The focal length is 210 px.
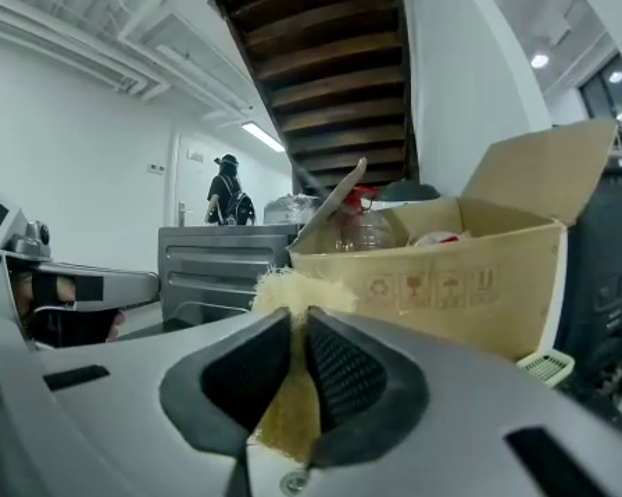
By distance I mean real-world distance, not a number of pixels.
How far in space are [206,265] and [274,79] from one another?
1616mm

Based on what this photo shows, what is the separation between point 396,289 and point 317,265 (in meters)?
0.149

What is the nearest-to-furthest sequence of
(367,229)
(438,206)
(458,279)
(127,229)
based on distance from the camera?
(458,279), (367,229), (438,206), (127,229)

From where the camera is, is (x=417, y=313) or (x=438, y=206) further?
(x=438, y=206)

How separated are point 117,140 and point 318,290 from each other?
254.1 cm

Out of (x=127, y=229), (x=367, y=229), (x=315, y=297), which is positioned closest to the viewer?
(x=315, y=297)

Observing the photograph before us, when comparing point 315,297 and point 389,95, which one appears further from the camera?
point 389,95

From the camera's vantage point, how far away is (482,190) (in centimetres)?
56.9

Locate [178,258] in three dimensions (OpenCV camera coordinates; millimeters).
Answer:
(-449, 49, 649)

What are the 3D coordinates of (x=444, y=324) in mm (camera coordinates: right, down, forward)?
(236, 141, 343)

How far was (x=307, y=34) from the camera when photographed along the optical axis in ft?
3.313

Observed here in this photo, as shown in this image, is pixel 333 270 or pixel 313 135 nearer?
pixel 333 270

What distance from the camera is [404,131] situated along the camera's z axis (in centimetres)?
164.8

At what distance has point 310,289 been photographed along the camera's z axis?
0.128m

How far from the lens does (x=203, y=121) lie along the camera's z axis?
236.3cm

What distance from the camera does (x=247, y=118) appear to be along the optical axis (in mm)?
2383

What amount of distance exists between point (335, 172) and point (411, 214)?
1.685 m

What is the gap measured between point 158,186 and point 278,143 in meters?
1.959

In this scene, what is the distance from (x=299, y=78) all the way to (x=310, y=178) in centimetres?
117.2

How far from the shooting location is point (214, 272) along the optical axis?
2.070ft

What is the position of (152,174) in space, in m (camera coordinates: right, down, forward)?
(-1.768, -0.763, 1.869)

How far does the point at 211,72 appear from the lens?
160.4 cm

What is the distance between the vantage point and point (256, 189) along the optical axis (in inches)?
142.52
